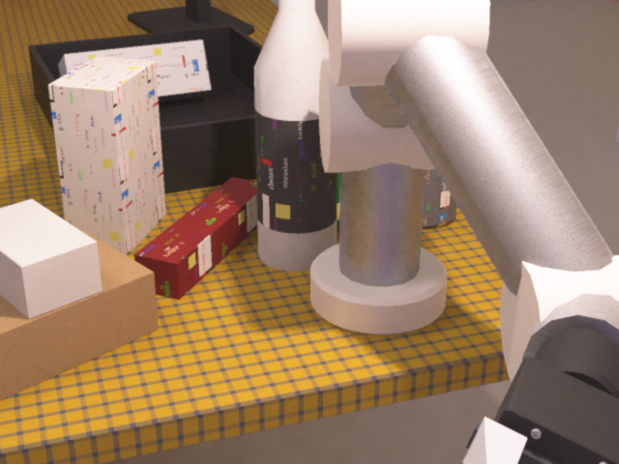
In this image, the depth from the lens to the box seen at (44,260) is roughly twenty-eight inches.
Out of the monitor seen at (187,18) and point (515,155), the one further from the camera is the monitor seen at (187,18).
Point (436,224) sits thirty-eight inches from the camera.
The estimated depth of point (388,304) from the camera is thirty-one inches.
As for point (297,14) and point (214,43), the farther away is point (214,43).
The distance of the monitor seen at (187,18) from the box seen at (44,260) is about forty-three inches.
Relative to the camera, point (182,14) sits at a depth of sixty-nine inches.
